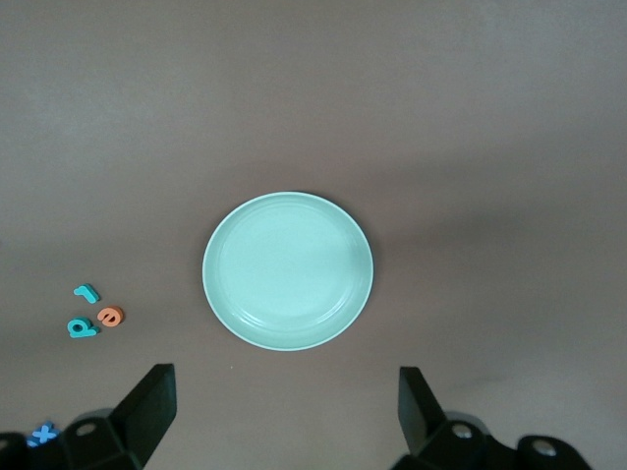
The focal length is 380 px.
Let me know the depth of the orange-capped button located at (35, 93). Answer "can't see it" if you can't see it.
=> can't see it
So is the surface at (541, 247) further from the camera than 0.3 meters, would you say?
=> yes
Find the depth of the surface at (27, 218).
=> 0.433 meters
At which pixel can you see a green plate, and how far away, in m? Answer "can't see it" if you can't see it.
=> (288, 270), 0.466 meters
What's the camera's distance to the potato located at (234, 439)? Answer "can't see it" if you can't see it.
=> can't see it
